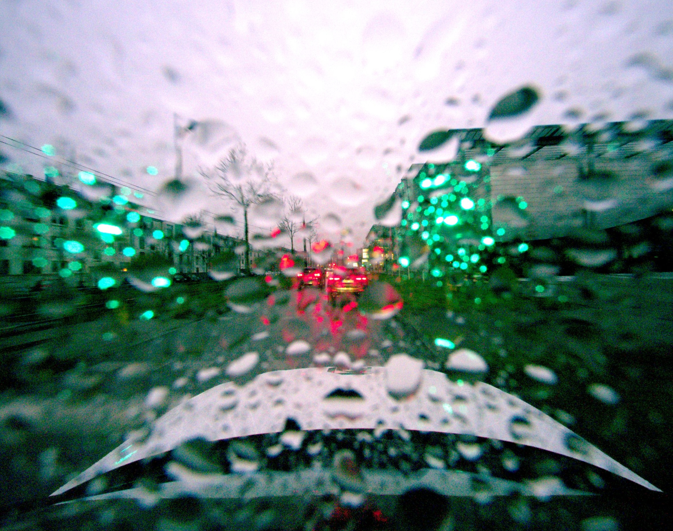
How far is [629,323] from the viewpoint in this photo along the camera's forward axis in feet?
19.0

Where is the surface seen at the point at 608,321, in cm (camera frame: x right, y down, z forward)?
(621, 126, 598)

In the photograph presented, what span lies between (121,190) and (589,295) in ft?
50.8

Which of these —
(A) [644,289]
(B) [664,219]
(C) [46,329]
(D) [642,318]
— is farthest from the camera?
(B) [664,219]

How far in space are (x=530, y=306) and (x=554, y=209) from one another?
3426 cm

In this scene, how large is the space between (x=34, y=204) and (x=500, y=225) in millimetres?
57397

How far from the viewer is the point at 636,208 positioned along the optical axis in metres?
33.3

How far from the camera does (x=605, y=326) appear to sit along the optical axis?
571 centimetres

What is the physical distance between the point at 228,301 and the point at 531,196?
124ft

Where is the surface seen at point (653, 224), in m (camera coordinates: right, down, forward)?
(44.00, -5.66, 35.99)

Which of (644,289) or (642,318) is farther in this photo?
(644,289)

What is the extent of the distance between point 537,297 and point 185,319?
11891mm

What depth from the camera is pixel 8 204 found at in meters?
31.6

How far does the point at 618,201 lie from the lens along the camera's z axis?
32.9 meters

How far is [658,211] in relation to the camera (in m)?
33.6

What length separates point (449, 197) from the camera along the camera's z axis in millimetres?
5951

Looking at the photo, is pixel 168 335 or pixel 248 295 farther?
pixel 248 295

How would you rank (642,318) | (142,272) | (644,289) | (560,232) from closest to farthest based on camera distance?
1. (642,318)
2. (644,289)
3. (560,232)
4. (142,272)

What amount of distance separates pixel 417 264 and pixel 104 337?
55.3 metres

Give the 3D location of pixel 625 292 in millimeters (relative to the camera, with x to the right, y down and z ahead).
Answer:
(11408, 1035, 10297)

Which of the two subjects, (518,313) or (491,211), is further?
(491,211)

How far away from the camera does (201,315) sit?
29.6ft

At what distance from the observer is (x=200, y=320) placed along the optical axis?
28.8 ft
